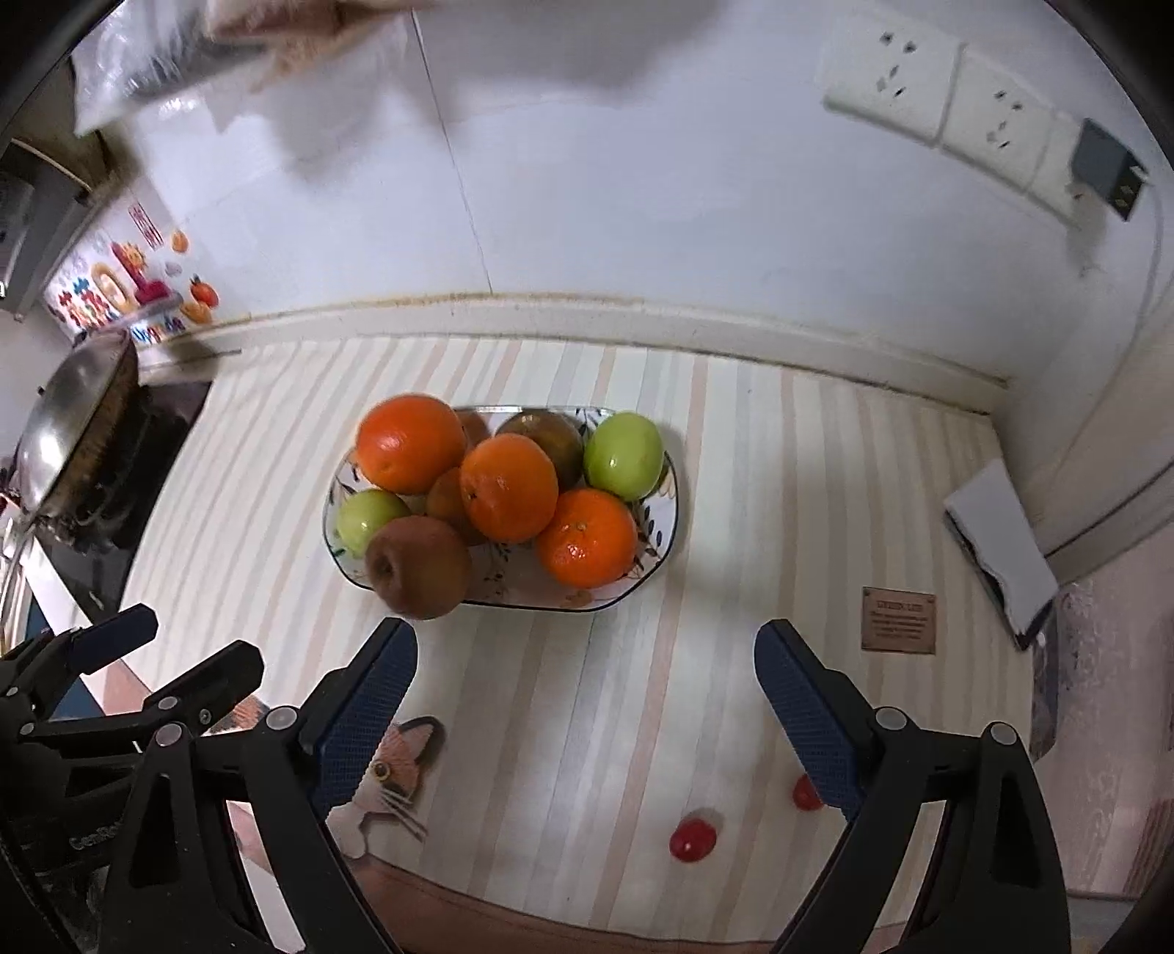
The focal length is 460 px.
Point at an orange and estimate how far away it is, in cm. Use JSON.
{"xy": [588, 544], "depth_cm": 27.1}
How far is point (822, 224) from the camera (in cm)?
26.4
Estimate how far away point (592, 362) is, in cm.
41.1
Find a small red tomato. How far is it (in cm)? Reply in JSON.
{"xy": [695, 836], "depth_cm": 21.5}
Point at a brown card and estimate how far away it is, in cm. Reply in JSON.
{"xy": [899, 621], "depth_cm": 27.7}
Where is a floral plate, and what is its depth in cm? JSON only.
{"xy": [511, 577], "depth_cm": 31.2}
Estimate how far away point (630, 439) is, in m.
0.290
